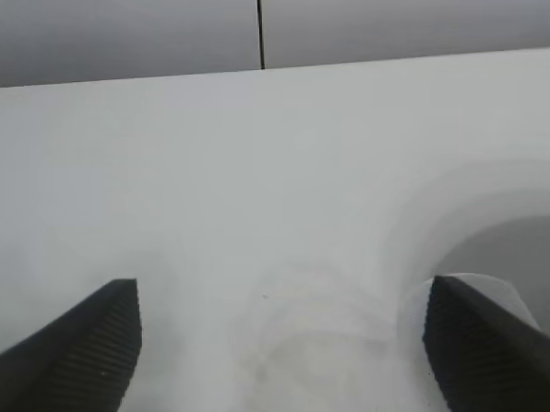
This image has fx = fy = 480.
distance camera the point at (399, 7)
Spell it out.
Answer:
forty-nine centimetres
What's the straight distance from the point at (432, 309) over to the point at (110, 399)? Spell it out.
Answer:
eight centimetres
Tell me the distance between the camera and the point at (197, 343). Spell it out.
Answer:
twenty-seven centimetres
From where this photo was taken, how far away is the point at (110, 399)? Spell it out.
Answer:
eleven centimetres
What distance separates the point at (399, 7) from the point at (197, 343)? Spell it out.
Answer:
forty centimetres
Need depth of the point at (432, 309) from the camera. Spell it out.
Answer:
twelve centimetres
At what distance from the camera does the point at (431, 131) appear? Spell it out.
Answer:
thirty-seven centimetres
